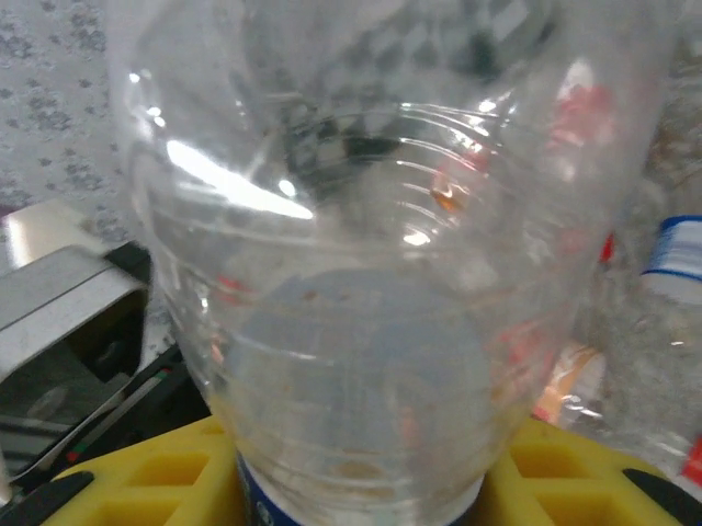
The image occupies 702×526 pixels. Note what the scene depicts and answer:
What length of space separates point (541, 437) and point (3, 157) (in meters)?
0.68

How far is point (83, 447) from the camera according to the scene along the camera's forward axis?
133 mm

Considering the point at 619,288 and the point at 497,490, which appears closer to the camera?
the point at 497,490

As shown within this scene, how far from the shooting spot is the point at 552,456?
69 mm

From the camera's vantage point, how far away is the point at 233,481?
2.46 inches

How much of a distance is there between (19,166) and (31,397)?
0.58 metres

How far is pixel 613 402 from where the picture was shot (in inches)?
12.21

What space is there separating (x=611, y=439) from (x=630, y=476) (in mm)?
299

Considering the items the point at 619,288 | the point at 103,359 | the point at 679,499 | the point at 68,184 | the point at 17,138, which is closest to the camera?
the point at 679,499

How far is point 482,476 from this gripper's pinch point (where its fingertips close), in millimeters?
37

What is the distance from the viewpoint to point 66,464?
5.22 inches

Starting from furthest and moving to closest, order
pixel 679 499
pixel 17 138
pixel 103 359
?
1. pixel 17 138
2. pixel 103 359
3. pixel 679 499

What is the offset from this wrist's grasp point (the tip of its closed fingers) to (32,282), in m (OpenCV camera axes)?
(-0.077, -0.031, 0.007)

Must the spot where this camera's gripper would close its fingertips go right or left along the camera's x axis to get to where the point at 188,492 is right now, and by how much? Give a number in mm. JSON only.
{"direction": "left", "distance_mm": 24}

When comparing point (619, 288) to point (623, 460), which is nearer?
point (623, 460)

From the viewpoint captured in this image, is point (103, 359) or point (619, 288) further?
point (619, 288)

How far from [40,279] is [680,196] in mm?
398

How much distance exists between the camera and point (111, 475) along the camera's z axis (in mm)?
63

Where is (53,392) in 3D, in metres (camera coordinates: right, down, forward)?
(-0.078, 0.034, 0.111)

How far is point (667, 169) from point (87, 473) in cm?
41.1

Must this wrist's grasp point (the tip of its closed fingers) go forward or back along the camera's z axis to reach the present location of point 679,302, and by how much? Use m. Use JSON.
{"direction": "forward", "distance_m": 0.210}

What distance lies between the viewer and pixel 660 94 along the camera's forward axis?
0.35 metres

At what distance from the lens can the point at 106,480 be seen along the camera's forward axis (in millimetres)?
62

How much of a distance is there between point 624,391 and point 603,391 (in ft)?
0.04

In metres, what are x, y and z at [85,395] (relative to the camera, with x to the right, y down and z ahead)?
(-0.081, 0.040, 0.128)

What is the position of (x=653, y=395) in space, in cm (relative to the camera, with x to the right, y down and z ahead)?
(21.0, 9.2, 29.7)

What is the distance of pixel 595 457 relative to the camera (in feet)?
0.22
